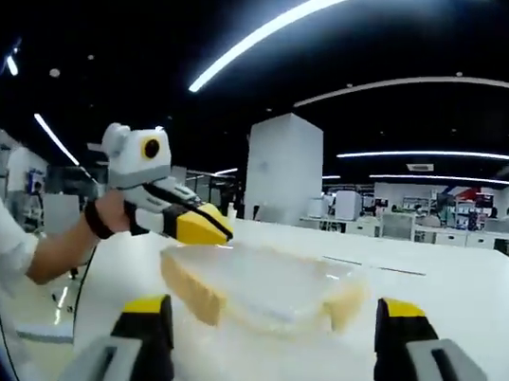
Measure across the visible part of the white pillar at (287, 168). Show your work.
True size ≈ 140.5 cm
Endpoints: (247, 165), (322, 172)
Apparent size = √((322 - 247)² + (172 - 165)²) = 75 px
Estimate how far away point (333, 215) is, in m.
2.871
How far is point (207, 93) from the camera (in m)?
2.876
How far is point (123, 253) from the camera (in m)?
0.394
